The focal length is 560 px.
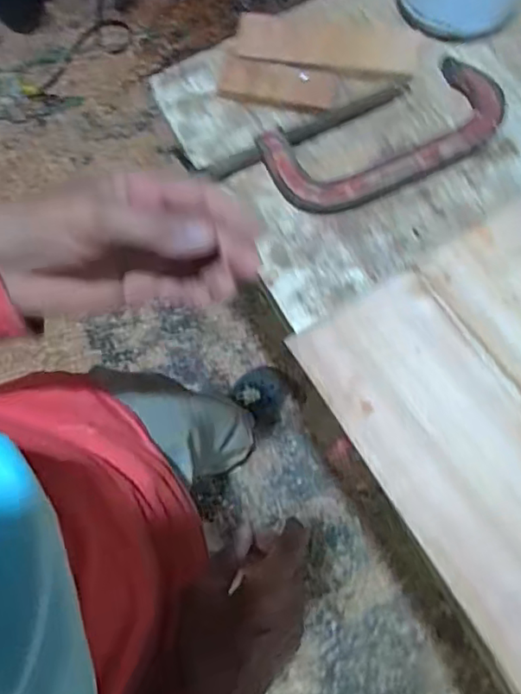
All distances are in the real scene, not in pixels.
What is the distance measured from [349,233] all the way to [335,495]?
0.888 meters

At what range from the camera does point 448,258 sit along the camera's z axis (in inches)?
23.12

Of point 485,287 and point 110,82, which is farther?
point 110,82

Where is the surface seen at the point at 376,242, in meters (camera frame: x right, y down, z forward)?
(0.132, -0.119, 0.614)

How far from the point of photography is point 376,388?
0.547m

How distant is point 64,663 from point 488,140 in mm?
631

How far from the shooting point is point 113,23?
1.851m

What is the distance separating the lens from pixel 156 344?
1.523 m

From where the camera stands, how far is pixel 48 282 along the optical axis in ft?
1.109

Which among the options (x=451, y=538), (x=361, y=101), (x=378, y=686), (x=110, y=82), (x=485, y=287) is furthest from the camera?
(x=110, y=82)

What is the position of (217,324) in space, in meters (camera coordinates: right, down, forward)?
(-0.111, -0.065, 1.514)

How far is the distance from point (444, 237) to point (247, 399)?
895mm

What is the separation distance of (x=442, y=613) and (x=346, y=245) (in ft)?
3.312

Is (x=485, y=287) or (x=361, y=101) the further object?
(x=361, y=101)

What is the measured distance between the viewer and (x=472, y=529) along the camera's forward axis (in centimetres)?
51.5

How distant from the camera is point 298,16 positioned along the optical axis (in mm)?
671

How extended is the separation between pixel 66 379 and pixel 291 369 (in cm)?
88.2

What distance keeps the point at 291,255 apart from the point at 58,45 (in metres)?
1.731

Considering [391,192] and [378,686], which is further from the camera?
[378,686]

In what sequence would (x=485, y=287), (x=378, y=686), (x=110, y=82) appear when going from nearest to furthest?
(x=485, y=287) → (x=378, y=686) → (x=110, y=82)

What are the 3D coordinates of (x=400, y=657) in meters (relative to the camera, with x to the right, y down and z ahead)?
(0.312, 0.678, 1.268)

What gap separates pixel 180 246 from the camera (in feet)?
1.059

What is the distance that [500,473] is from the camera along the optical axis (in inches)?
20.48
